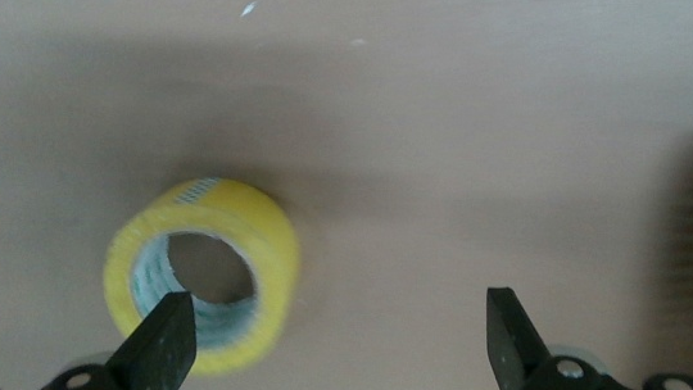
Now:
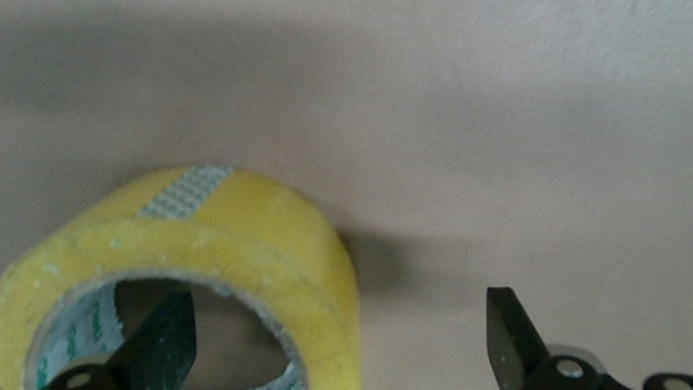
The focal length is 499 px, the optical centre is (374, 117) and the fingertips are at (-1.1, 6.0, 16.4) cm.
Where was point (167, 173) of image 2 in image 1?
[184, 183]
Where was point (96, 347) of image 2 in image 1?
[158, 276]
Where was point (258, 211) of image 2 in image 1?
[231, 198]
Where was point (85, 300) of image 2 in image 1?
[152, 246]
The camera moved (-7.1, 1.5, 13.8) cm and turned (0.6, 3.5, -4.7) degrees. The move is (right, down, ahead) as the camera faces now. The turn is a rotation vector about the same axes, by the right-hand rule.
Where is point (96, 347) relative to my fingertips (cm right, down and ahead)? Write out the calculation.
In image 1: (158, 276)
Lens distortion: small
Corrected for the turn = (158, 276) rotated by (-0.6, -3.5, 4.7) degrees = (107, 266)
Shift in y = 266 − 347 = -81 px
Pixels from centre = 266 − 117 = 149 px
Depth = (focal length × move down − pixels from centre × move ahead) / shift = (499 × 1.5 − 149 × 13.8) / (-81) = (748.5 − 2056.2) / (-81) = -1307.7 / (-81) = 16.1 cm
Right of the camera ≈ -9.0 cm
Down from the camera ≈ 7.6 cm
From the fingertips = (right, down, depth) − fingertips = (-9.0, 7.6, 16.1) − (-1.1, 6.0, 16.4) = (-7.9, 1.6, -0.3) cm
Between the fingers? no
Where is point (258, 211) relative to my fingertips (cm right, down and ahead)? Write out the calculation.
In image 1: (231, 198)
Lens distortion: small
Corrected for the turn = (231, 198) rotated by (-0.6, -3.5, 4.7) degrees = (191, 192)
Shift in x = 191 − 258 = -67 px
Pixels from centre = 191 − 374 = -183 px
Depth = (focal length × move right − pixels from centre × move ahead) / shift = (499 × (-7.1) − (-183) × 13.8) / (-67) = (-3542.9 − (-2525.4)) / (-67) = -1017.5 / (-67) = 15.2 cm
Right of the camera = (x − centre x) × depth / focal length = (258 − 374) × 15.2 / 499 = -3.5 cm
Down from the camera = (y − centre y) × depth / focal length = (211 − 117) × 15.2 / 499 = 2.9 cm
From the fingertips = (right, down, depth) − fingertips = (-3.5, 2.9, 15.2) − (-1.1, 6.0, 16.4) = (-2.4, -3.1, -1.2) cm
Between the fingers? no
